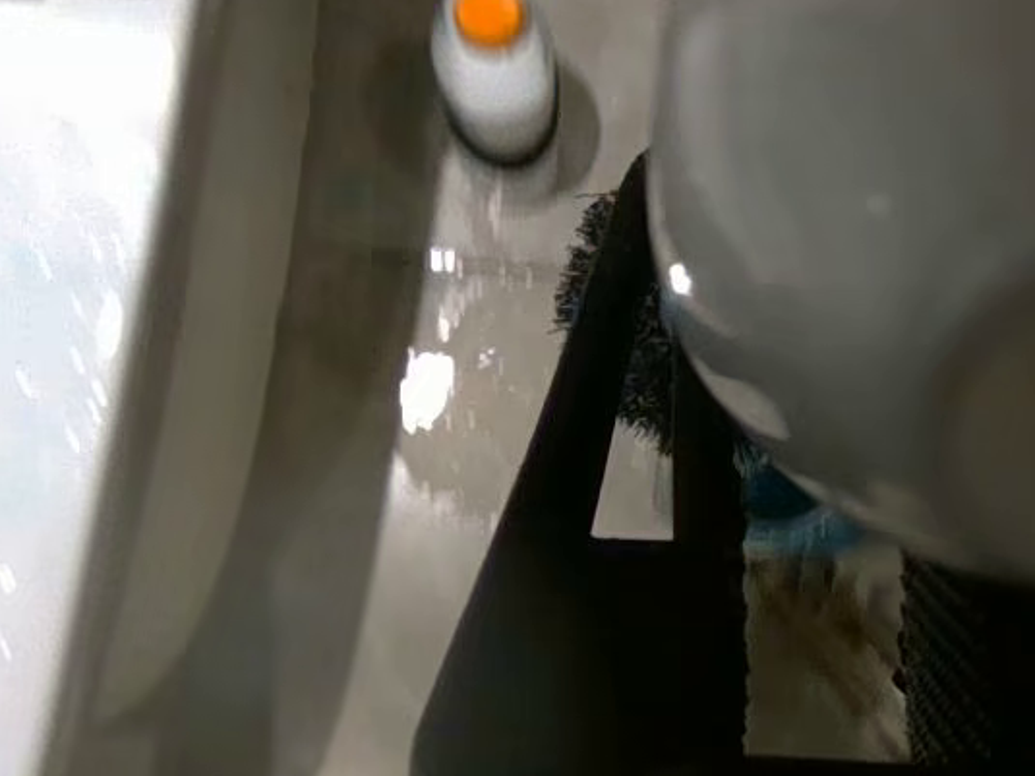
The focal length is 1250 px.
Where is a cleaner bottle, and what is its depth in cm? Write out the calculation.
Pixel: (496, 68)
Edge pixels: (435, 82), (550, 46)
Size in the image = √((550 - 435)² + (82 - 46)²) = 121 px
Real size ≈ 5.7 cm
Distance = focal length · real size / size in the image = 1250 · 5.7 / 121 = 58.9 cm
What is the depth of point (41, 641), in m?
0.371
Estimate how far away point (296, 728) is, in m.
0.757
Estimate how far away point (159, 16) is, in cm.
39.2
